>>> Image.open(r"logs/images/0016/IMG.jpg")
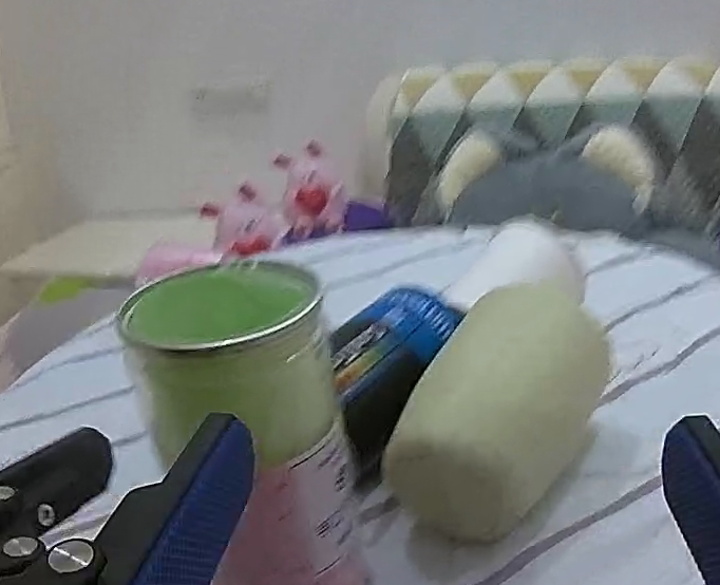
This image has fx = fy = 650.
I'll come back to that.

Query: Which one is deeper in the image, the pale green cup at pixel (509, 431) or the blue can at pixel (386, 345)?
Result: The blue can
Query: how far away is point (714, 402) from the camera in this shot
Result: 11.7 inches
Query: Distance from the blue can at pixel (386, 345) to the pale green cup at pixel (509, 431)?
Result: 3.5 inches
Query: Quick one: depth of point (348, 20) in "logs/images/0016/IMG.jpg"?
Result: 52.6 inches
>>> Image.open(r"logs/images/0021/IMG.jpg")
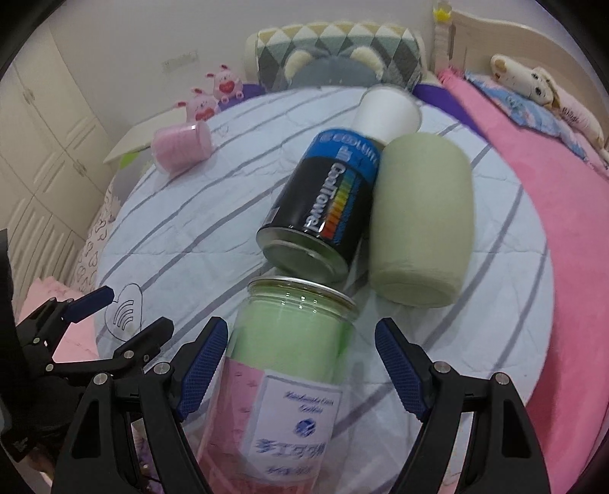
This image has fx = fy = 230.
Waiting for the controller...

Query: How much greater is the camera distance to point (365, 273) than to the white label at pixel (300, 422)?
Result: 3.3 inches
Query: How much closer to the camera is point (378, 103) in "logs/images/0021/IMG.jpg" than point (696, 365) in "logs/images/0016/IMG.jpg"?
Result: 6.0 inches
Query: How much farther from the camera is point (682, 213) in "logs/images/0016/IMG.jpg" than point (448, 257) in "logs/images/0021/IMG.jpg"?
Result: 33.9 inches
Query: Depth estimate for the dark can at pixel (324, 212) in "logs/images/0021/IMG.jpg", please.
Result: 5.1 inches
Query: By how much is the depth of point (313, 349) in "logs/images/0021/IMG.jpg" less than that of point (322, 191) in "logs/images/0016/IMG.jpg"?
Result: 38.9 inches
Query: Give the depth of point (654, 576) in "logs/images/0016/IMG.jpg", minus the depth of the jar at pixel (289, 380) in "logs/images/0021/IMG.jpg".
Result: 4.7 inches
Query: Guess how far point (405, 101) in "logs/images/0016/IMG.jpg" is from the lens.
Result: 48.2 inches
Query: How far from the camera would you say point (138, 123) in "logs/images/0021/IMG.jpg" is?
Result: 45.5 inches
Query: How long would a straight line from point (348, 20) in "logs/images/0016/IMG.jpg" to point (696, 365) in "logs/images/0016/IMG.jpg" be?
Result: 47.5 inches
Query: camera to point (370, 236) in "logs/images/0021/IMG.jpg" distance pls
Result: 5.6 inches
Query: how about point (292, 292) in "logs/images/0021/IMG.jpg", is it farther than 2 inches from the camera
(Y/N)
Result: Y
